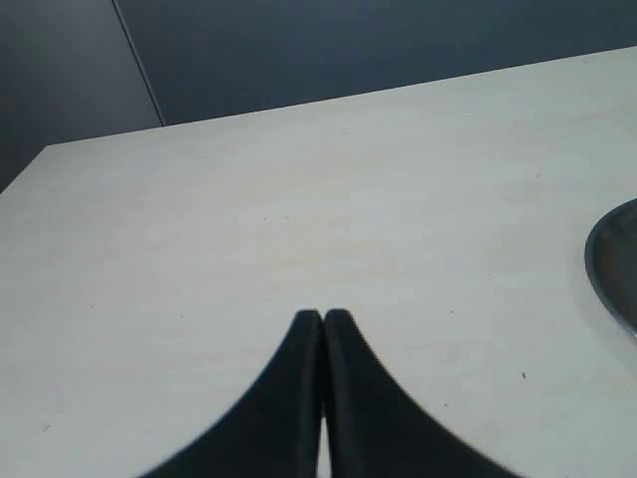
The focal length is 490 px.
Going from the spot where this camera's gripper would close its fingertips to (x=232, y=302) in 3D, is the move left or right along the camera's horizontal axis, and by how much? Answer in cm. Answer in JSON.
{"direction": "left", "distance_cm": 6.6}

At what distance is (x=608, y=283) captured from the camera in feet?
1.023

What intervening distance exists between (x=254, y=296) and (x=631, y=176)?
1.077 feet

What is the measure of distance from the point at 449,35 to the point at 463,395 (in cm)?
69.4

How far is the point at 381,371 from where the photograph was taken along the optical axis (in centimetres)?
8.7

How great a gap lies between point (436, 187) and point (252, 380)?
9.52 inches

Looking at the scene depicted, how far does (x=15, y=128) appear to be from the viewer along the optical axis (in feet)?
3.016

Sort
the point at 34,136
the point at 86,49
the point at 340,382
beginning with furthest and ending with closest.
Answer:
the point at 34,136
the point at 86,49
the point at 340,382

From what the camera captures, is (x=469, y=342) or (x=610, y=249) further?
(x=610, y=249)

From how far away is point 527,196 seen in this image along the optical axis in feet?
1.364

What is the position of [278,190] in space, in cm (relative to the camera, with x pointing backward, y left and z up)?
(-49.1, 3.9, 2.6)

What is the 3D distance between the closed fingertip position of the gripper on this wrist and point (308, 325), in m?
0.017

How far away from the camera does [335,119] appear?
60.5cm

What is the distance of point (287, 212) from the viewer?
17.94 inches

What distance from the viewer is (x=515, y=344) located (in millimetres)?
301

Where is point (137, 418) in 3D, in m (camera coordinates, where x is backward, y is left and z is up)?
(-0.304, 0.110, -0.124)

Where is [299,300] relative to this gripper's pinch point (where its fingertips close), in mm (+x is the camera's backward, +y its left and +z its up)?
(-242, 15, -30)

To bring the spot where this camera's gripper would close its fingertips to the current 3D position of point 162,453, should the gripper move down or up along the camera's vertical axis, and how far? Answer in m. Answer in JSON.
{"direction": "down", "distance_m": 0.103}

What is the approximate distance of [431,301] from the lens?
339mm

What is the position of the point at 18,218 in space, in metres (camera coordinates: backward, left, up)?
(-0.532, 0.321, -0.002)

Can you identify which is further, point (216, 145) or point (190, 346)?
point (216, 145)

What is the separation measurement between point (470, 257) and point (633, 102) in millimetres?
302

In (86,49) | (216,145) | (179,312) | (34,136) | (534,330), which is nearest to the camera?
(534,330)

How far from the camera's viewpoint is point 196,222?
0.469m

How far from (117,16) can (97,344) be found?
0.660 m

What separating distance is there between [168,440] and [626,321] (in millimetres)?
271

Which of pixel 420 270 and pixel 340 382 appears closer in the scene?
pixel 340 382
